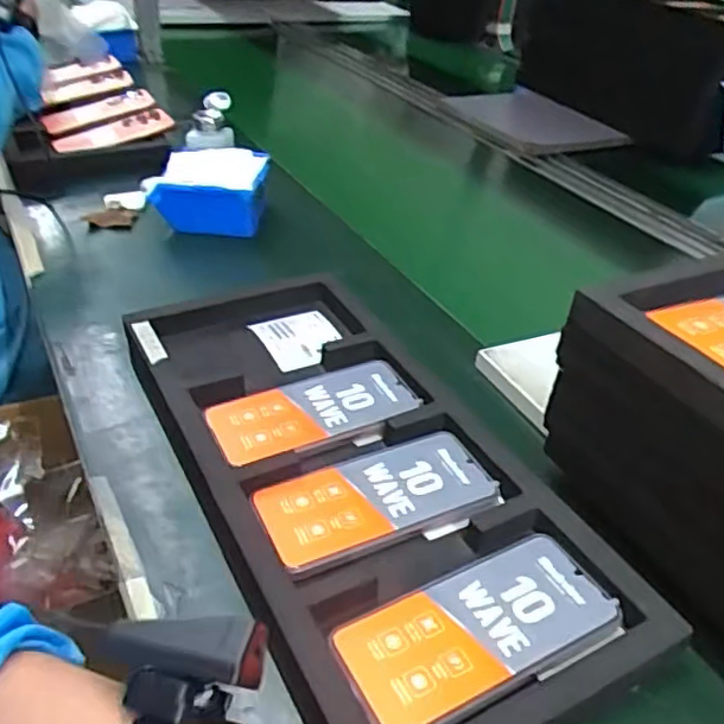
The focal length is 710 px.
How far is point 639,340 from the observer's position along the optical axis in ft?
1.382

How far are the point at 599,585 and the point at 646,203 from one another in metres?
0.890

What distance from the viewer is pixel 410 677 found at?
40.2cm

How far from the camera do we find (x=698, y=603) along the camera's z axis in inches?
18.27

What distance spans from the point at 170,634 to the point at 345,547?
0.172 m

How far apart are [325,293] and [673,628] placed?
44.4cm

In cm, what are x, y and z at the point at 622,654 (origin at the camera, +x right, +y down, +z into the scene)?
(15.0, 16.9, 40.8)

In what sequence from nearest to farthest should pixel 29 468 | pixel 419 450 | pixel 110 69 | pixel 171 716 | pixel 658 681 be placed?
pixel 171 716 → pixel 658 681 → pixel 419 450 → pixel 29 468 → pixel 110 69

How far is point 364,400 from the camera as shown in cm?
60.2

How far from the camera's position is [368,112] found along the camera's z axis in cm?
158.2

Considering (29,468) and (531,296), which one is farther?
(531,296)

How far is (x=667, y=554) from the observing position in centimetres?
48.0

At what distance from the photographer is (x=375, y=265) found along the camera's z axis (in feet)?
2.915

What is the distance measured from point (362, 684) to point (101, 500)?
9.67 inches

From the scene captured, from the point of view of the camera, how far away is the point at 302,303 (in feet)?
2.383

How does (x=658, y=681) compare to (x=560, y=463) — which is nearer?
(x=658, y=681)

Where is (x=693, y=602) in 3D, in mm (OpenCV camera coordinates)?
(219, 159, 468)

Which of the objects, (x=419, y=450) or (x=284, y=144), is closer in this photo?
(x=419, y=450)

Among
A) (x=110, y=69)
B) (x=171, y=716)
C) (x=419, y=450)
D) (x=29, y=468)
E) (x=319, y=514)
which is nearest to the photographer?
(x=171, y=716)

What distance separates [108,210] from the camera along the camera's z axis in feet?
2.929

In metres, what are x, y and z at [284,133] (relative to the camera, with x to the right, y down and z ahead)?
(-0.178, -0.523, 1.620)

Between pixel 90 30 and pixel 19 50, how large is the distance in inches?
22.49

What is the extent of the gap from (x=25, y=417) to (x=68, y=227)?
0.254 meters
